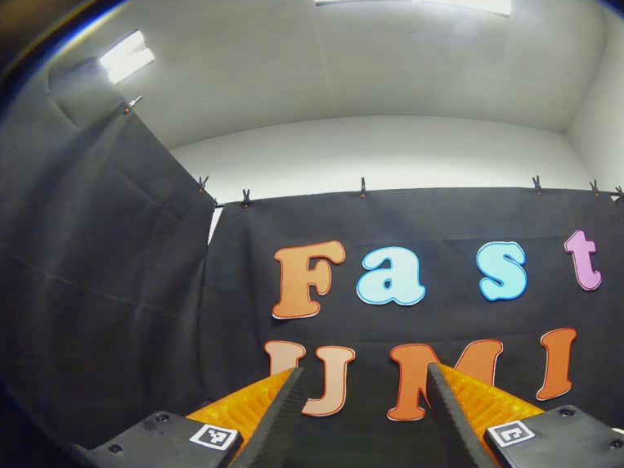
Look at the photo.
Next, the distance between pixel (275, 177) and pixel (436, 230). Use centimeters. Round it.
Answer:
168 cm
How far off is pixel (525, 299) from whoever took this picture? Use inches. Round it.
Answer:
24 in
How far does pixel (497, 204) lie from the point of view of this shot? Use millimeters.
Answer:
851 mm
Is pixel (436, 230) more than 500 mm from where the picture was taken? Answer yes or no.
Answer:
yes
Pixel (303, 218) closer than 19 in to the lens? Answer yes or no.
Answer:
no
